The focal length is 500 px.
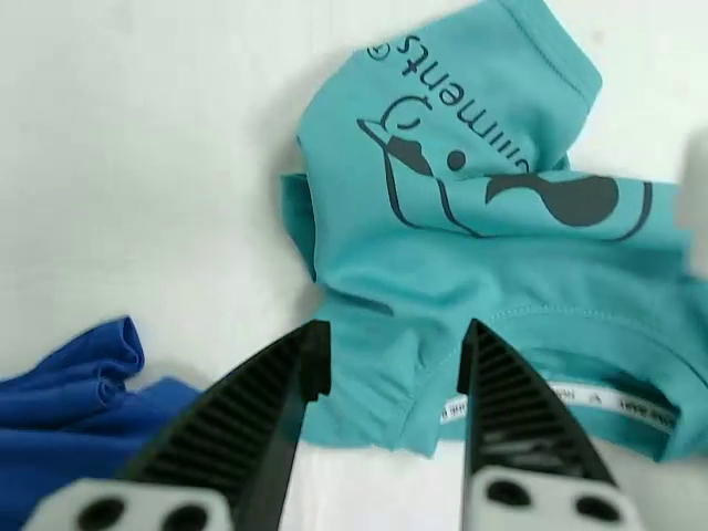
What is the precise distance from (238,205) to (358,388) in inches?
4.69

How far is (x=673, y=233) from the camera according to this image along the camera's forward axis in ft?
0.79

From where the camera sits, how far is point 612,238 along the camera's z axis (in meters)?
0.24

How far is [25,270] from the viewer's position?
288 mm

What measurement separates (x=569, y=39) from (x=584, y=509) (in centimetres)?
25.4

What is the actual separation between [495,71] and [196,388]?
22.6 cm

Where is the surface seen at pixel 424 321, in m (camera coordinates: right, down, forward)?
(0.036, 0.028, 0.253)

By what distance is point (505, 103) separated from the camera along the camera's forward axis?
10.34 inches

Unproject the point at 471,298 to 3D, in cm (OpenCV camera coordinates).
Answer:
(6.0, 1.6, 25.4)

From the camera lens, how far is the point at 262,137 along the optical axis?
10.87 inches

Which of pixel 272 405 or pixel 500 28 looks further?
pixel 500 28

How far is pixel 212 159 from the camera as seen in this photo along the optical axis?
27.9cm

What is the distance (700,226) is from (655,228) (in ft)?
0.11

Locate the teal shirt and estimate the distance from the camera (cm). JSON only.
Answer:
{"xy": [477, 221], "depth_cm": 24.5}

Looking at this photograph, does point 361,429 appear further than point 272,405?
Yes

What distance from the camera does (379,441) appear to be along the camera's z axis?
0.866 feet

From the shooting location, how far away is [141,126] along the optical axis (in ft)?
0.93

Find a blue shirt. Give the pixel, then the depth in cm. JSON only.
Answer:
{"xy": [66, 388], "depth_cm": 25.0}

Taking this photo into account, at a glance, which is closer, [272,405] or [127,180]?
[272,405]
